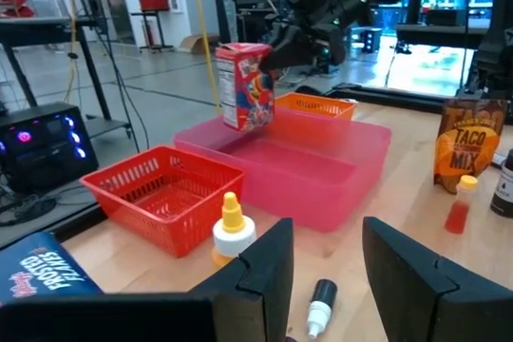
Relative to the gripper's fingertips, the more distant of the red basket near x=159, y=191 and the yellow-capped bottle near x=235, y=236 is the red basket.
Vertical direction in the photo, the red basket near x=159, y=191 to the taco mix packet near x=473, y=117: up.
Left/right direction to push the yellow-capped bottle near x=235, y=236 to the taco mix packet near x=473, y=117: right.
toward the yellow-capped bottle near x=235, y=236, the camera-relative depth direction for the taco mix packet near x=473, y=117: closer
